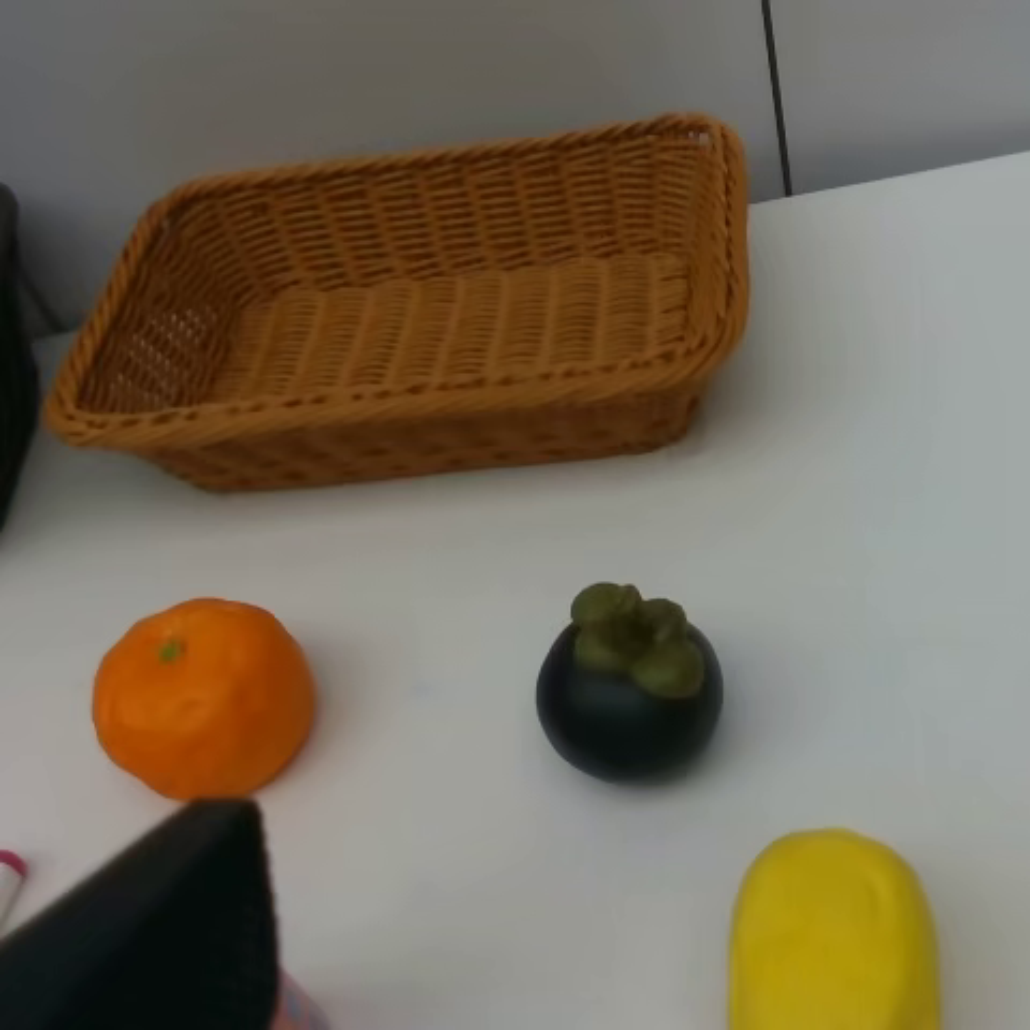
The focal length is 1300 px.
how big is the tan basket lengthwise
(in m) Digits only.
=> 0.291
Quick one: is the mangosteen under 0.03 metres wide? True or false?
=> false
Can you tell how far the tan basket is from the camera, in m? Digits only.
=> 0.678
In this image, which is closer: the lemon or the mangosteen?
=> lemon
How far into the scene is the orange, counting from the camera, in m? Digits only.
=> 0.440
